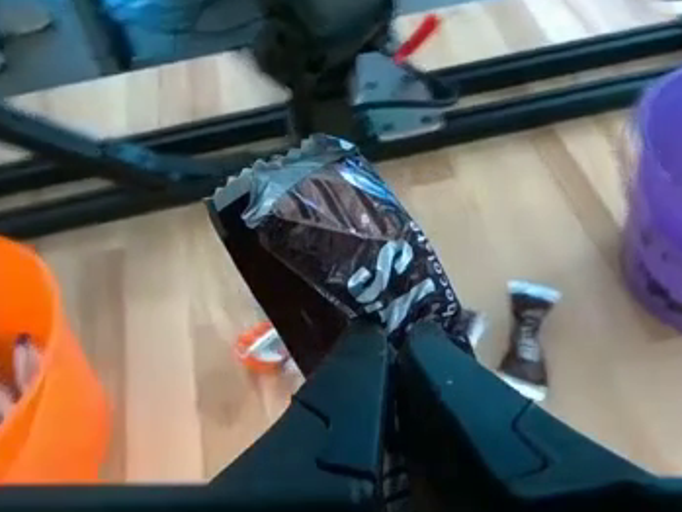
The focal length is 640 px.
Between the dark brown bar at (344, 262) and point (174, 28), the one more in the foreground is the dark brown bar at (344, 262).
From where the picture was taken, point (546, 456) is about 63 mm away.
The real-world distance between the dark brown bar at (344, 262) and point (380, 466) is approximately 47 mm.
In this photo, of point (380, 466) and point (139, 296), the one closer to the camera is point (380, 466).
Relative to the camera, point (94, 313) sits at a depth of 447 mm.
